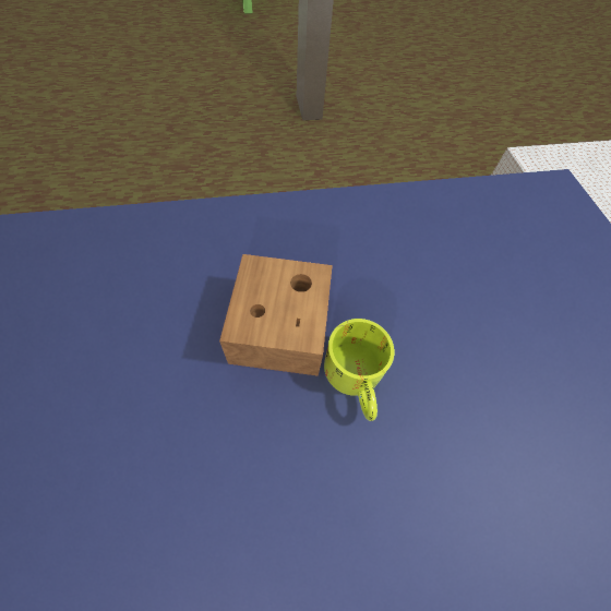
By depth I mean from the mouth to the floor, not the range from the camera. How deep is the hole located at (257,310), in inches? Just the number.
0.6

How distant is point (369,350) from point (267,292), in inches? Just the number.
6.1

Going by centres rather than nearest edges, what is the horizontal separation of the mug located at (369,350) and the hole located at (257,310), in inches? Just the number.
5.0

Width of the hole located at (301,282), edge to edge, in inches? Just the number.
1.0

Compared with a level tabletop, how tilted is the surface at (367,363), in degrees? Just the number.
0

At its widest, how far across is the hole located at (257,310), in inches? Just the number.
0.7

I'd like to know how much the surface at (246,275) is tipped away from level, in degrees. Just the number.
0

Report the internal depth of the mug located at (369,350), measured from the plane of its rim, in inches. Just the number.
2.4

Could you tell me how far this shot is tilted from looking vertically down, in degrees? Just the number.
30

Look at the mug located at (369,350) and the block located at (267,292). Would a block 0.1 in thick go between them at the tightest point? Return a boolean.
true

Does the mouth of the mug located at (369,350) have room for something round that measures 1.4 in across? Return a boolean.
true

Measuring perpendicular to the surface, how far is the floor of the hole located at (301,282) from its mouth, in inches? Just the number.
1.3

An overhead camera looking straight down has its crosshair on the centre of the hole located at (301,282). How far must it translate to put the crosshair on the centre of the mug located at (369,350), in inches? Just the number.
4.2

